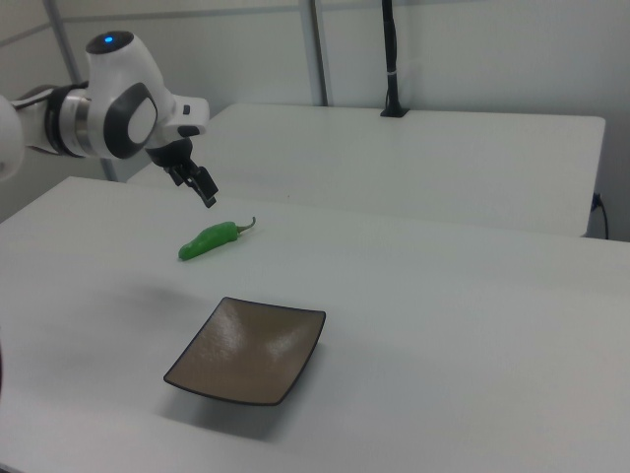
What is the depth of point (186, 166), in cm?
102.1
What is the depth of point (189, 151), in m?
1.01
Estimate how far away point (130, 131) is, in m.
0.83
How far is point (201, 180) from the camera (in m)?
1.02
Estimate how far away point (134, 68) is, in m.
0.85
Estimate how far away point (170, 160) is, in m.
1.00
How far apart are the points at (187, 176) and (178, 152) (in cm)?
6.1
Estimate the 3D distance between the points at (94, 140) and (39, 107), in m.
0.09
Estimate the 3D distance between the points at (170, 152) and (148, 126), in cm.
12.1
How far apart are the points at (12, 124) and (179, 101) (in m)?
0.35
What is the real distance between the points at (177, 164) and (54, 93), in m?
0.23
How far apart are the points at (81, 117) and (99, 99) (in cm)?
3.6
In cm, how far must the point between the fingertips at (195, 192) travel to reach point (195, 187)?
7.5
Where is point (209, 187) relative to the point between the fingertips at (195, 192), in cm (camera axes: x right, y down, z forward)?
3.9, -0.3, -7.2
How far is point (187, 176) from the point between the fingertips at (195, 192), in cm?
8.4
